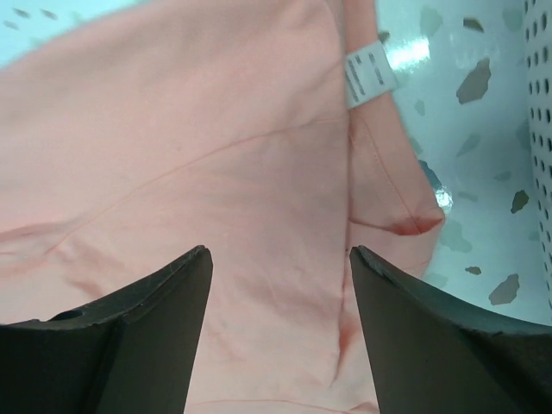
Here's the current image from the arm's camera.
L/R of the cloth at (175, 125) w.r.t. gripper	left
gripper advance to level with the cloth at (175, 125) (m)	0.093
